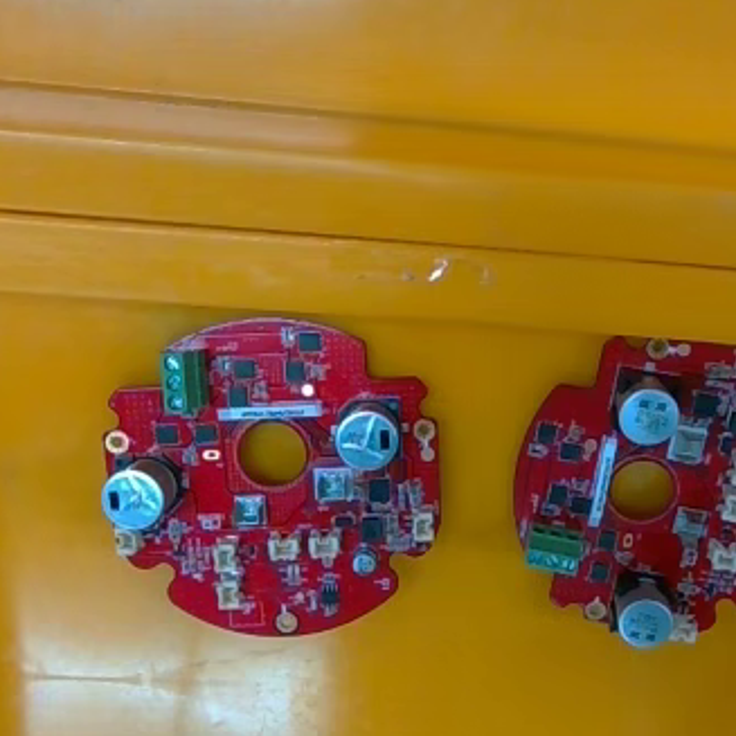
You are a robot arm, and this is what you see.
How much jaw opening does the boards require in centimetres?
approx. 8.7 cm

